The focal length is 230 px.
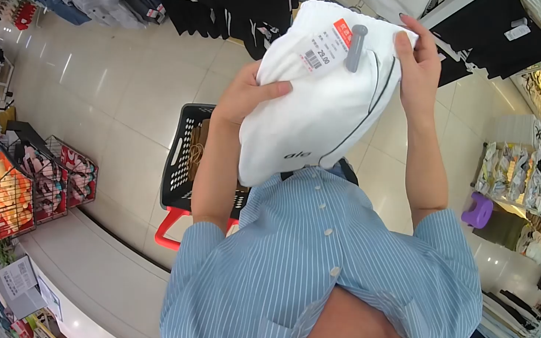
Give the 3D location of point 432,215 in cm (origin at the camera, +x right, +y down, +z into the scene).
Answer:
(28.0, 8.6, 31.7)

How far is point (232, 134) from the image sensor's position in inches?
13.29

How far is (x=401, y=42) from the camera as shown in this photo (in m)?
0.214

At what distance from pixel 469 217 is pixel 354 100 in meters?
2.143

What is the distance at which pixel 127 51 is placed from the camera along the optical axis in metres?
1.297

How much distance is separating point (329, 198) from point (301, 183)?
0.375ft

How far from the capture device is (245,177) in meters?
0.402

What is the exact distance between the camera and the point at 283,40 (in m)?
0.239

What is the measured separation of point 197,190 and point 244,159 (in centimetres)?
9.8

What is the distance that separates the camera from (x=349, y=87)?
25.8cm

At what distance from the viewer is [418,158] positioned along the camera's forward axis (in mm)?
303

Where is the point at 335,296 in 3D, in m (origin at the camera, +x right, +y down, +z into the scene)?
(0.060, 0.123, 0.185)

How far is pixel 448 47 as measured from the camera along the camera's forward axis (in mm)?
478

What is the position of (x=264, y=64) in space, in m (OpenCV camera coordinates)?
(-0.008, -0.128, 0.259)

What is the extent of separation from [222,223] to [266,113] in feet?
0.746

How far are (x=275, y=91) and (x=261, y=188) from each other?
0.320m

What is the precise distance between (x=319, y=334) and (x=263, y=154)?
0.870 ft

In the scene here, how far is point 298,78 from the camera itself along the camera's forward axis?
0.860 feet
